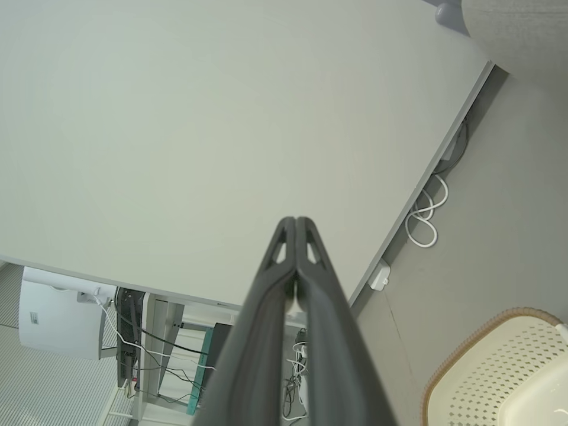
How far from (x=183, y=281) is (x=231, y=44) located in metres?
0.702

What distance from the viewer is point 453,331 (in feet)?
2.077

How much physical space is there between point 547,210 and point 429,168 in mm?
294

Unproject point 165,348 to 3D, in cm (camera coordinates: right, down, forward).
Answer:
(-54.3, 62.2, 134.4)

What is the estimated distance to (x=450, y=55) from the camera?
604 mm

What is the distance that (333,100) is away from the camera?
2.143 feet

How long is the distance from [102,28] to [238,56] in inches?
10.65

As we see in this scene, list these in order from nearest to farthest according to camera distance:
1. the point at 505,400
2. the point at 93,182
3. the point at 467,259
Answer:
the point at 505,400 → the point at 467,259 → the point at 93,182

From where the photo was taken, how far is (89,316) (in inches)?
40.41

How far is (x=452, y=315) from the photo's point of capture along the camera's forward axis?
643mm

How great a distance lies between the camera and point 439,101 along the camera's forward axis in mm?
654

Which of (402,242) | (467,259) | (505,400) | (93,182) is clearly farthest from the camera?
(402,242)

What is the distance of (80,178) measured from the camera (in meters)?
0.748

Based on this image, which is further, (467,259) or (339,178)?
(339,178)

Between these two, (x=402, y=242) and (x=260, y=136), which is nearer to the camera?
(x=260, y=136)

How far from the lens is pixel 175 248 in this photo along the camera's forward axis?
0.874 m

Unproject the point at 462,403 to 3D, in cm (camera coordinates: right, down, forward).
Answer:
(30.1, 32.2, 46.4)

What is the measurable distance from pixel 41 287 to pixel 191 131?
778 mm

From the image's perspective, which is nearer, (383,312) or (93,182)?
(93,182)

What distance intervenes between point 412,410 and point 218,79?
906 mm

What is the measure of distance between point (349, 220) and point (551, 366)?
0.524m

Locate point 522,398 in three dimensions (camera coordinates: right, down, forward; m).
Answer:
(0.391, 0.306, 0.440)

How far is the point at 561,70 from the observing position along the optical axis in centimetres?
23.3
